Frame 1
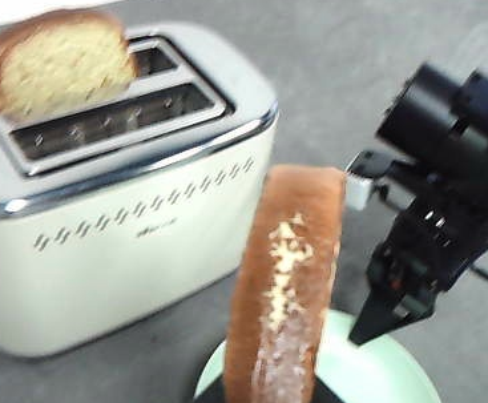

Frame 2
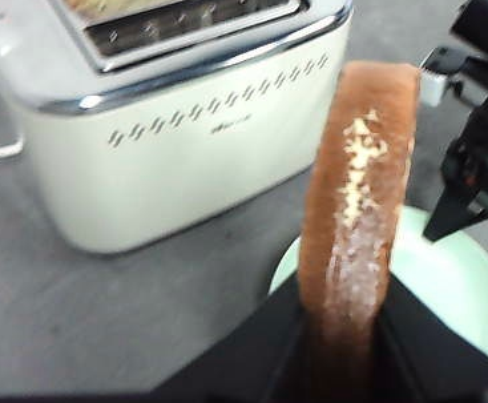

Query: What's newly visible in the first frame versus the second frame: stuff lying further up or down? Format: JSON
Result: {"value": "up"}
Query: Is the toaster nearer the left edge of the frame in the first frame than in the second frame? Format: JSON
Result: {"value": "yes"}
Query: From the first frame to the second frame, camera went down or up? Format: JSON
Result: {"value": "down"}
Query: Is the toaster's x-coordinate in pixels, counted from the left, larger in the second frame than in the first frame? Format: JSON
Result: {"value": "yes"}
